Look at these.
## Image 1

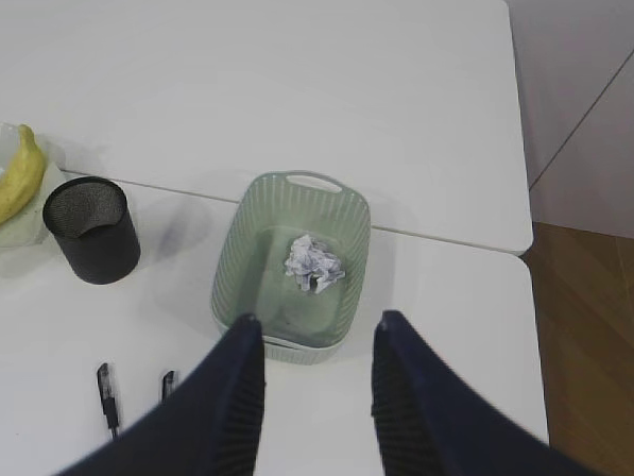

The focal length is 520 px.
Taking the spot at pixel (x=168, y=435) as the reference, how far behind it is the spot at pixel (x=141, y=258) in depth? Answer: 57.6 centimeters
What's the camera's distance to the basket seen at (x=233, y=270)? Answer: 59.6 centimeters
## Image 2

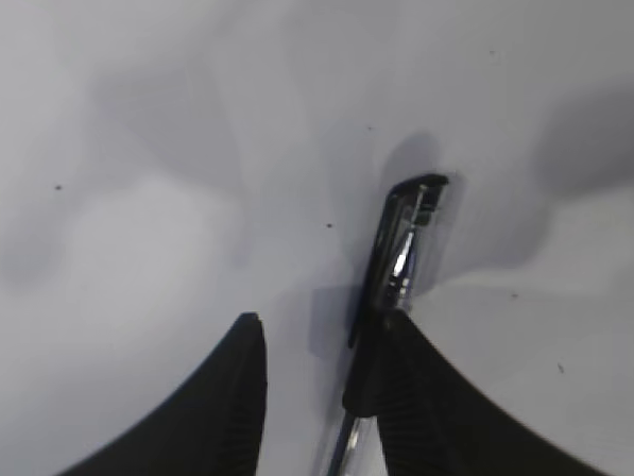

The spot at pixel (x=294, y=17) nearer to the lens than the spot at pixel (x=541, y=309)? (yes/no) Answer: Yes
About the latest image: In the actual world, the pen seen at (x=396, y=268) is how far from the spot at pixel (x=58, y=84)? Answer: 9.4 centimeters
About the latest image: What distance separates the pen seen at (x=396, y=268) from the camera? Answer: 13.1 centimeters
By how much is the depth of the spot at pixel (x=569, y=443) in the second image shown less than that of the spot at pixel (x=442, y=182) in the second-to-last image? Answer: 60.1 centimeters
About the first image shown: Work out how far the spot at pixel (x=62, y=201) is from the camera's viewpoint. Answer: 58.0 centimeters
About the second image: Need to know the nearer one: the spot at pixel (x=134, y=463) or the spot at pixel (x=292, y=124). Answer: The spot at pixel (x=134, y=463)
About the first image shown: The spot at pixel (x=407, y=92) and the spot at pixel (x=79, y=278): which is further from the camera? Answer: The spot at pixel (x=407, y=92)
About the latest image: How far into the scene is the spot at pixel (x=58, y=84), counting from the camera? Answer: 12.6 centimeters
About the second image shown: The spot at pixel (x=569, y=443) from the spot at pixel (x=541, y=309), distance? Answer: 4.7 centimeters
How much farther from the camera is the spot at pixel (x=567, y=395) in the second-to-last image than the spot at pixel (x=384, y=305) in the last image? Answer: 117.7 centimeters
